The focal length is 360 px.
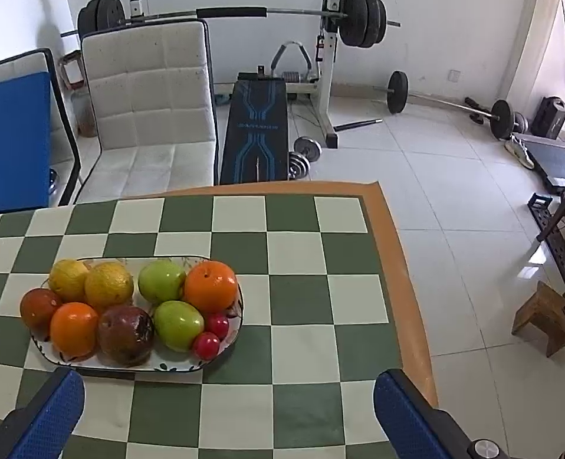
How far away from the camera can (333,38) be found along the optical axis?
1.745m

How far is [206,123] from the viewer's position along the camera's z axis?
1110 millimetres

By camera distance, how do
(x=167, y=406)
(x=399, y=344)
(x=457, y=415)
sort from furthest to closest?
1. (x=457, y=415)
2. (x=399, y=344)
3. (x=167, y=406)

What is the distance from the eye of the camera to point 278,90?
1.862 metres

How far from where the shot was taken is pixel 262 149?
1602mm

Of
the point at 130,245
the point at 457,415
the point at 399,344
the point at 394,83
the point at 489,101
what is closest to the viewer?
the point at 399,344

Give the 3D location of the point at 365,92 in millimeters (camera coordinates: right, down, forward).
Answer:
(594, -945, 2345)

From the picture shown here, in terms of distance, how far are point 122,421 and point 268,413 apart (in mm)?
164

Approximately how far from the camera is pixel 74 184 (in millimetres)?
1056

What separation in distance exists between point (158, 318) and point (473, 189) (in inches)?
76.03

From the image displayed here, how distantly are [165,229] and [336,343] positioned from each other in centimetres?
29.2

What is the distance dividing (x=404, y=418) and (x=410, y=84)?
2629 mm

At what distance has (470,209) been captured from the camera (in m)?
1.717

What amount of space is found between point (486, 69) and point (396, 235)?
2466 millimetres

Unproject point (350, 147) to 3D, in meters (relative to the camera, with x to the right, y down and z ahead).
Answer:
(0.376, -0.451, 1.941)

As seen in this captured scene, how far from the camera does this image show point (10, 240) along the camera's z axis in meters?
0.481

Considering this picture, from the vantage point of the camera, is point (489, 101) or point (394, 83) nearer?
point (394, 83)

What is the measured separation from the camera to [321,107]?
205.4 centimetres

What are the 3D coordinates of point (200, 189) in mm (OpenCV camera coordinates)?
(-132, -66, 580)

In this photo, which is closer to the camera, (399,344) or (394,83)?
(399,344)

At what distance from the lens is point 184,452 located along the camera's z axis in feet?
1.044

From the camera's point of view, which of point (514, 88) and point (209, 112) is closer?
point (209, 112)

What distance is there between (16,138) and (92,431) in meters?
0.947
